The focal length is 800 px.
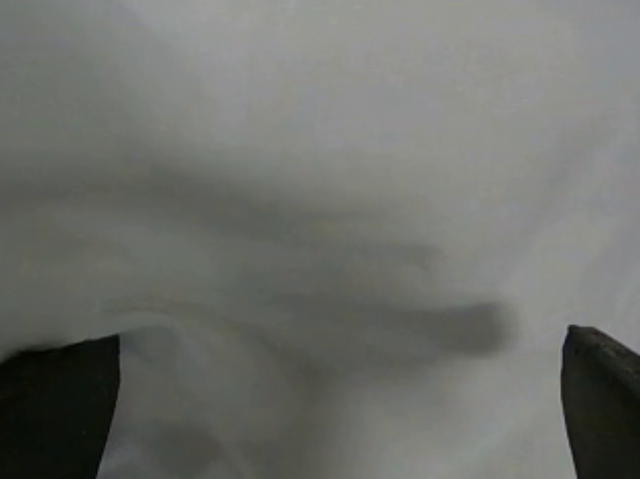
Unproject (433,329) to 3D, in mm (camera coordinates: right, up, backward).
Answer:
(27, -21, -185)

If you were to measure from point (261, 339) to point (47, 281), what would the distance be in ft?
0.164

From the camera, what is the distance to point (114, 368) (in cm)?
15.0

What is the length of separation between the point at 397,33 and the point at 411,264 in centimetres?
5.0

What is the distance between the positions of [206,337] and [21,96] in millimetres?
61

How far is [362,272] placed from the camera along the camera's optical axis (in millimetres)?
174

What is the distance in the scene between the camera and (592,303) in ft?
0.731

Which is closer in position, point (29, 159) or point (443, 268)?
point (29, 159)

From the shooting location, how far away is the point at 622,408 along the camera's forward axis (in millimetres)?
110

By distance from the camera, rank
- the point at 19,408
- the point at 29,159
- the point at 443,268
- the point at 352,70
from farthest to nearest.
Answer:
the point at 443,268 → the point at 352,70 → the point at 29,159 → the point at 19,408

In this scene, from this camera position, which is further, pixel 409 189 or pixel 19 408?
pixel 409 189

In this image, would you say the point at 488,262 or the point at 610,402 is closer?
the point at 610,402

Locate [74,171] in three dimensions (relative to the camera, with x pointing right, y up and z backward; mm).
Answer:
(-41, 11, -136)

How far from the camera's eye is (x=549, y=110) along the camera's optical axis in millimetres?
190

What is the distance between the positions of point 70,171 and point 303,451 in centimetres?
8.8

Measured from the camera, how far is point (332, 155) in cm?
15.9

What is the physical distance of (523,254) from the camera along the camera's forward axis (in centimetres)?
19.6

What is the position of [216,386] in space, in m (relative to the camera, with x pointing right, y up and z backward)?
(-0.022, -0.031, -0.170)

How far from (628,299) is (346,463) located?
0.341 feet

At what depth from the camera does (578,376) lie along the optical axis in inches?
5.29

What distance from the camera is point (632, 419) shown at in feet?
0.347

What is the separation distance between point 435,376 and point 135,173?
0.282 ft

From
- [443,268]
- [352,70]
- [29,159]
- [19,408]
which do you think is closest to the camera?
[19,408]
